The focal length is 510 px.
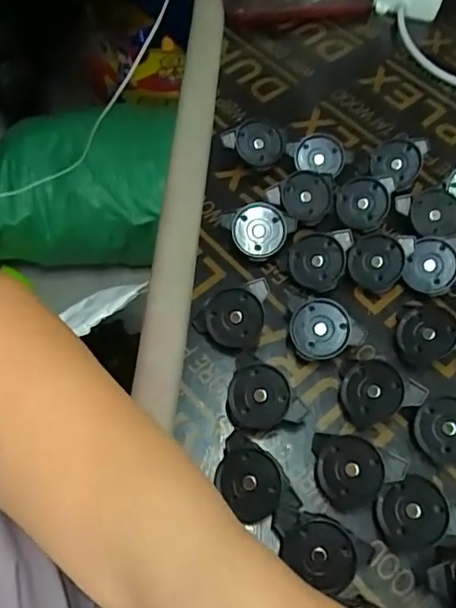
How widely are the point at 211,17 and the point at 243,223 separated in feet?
1.008

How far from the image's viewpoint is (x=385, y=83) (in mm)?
519

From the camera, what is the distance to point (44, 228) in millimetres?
1106

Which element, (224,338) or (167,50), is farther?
(167,50)

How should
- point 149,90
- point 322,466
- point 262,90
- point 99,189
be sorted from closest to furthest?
point 322,466 → point 262,90 → point 99,189 → point 149,90

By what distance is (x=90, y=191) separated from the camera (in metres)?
1.099

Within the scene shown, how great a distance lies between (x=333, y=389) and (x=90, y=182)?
2.890 ft

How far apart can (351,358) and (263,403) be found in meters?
0.081

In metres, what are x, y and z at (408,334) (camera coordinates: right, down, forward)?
(0.133, 0.023, 0.370)

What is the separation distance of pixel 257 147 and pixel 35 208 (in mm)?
735

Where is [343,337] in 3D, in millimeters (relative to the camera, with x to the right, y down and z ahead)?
(83, 25, 362)

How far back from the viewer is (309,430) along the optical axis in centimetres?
35.1

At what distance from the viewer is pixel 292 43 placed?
0.552 metres

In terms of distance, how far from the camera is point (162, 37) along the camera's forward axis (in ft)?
3.681

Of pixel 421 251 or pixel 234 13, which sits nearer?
pixel 421 251

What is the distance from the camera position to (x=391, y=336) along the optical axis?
0.379 meters

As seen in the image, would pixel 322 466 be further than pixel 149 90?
No

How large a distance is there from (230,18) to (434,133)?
0.248 metres

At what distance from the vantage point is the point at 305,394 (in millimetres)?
362

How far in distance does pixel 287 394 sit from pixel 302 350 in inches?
1.68

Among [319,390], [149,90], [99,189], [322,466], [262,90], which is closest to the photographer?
[322,466]

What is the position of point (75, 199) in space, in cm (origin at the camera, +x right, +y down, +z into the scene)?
(-32.4, -22.0, 108.1)

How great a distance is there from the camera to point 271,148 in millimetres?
452
